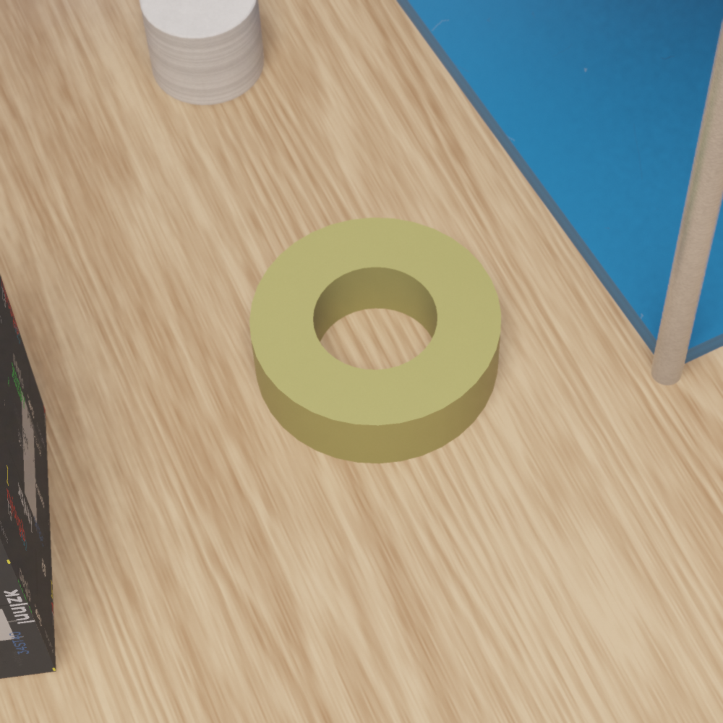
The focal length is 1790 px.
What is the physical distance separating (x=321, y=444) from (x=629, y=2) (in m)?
0.175

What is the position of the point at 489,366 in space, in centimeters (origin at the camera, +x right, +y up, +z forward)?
(3.2, -0.1, 45.2)

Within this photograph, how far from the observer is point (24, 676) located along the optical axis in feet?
1.404

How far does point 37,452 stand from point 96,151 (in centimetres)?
11.1

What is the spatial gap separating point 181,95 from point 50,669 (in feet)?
0.593

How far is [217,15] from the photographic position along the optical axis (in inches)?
19.88

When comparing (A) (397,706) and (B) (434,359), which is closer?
(A) (397,706)

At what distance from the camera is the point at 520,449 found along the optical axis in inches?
18.06

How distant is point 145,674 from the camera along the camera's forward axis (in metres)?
0.427

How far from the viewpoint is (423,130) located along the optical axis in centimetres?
51.8

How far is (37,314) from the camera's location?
48.6 centimetres

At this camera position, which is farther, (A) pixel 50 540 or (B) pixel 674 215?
(B) pixel 674 215

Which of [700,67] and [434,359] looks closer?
[434,359]

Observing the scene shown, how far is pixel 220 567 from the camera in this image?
44.2cm

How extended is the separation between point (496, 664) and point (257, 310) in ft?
0.359

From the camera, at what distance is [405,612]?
43.5 cm

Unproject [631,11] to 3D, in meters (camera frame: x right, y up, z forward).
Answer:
(0.080, 0.104, 0.532)
